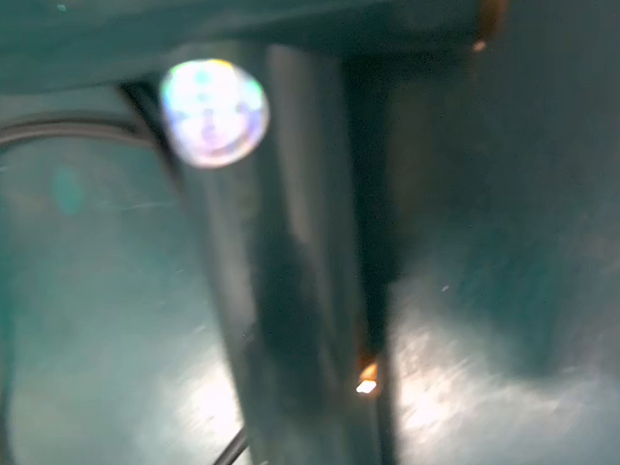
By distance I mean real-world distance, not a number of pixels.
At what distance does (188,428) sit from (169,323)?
39 mm

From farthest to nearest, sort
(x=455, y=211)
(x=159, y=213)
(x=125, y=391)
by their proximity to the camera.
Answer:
(x=125, y=391) > (x=159, y=213) > (x=455, y=211)

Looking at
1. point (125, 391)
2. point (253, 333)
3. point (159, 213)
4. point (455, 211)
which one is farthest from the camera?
point (125, 391)

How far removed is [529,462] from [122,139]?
156 millimetres

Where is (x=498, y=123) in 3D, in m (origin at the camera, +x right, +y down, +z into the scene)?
(0.048, -0.025, 0.106)

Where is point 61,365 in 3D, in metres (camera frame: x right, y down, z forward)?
(-0.096, 0.049, 0.169)

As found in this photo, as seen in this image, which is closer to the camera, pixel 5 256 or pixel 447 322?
pixel 447 322

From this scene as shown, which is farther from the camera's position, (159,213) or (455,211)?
(159,213)

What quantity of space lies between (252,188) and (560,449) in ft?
0.37

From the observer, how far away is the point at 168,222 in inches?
5.54

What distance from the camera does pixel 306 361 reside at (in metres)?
0.09

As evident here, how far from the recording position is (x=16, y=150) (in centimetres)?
15.3

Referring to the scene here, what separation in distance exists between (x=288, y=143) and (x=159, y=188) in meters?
0.07

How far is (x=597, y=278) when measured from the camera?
10.5cm

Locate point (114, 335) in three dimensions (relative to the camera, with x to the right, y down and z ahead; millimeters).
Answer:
(-71, 36, 157)

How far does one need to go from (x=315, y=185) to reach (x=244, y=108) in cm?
1.9

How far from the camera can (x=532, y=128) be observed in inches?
4.09

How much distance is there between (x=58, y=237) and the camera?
0.510 feet

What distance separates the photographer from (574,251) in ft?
0.35

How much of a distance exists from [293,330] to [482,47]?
0.08 meters

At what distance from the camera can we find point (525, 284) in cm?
11.1

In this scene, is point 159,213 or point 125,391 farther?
point 125,391

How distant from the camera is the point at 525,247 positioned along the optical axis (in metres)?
0.11
